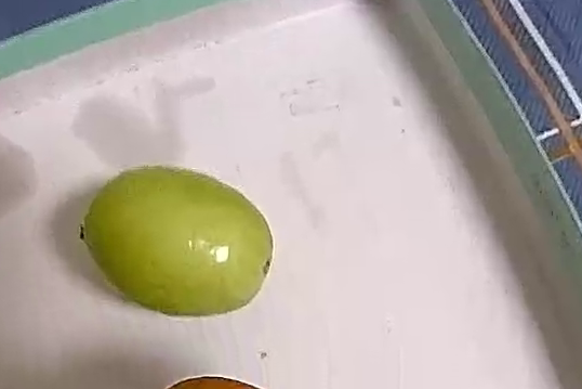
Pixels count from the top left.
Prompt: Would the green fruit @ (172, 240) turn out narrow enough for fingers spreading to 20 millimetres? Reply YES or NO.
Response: NO

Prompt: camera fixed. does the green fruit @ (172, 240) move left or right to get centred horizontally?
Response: right

